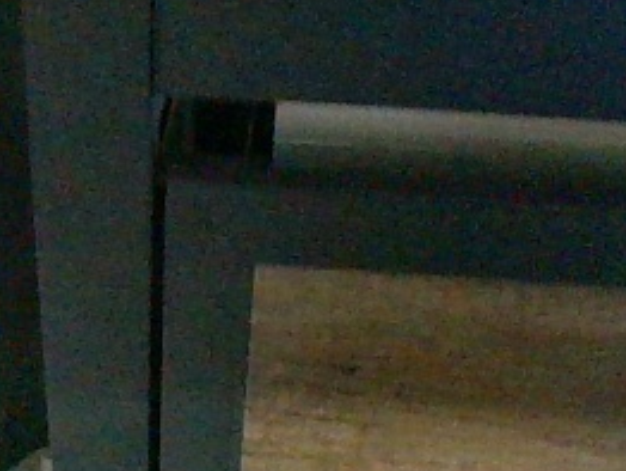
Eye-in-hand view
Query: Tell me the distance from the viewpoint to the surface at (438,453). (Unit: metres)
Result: 0.305
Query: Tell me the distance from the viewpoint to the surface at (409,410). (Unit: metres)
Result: 0.294
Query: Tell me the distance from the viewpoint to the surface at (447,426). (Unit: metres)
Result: 0.298
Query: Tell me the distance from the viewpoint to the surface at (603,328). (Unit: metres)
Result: 0.271
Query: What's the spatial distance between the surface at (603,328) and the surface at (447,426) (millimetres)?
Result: 57
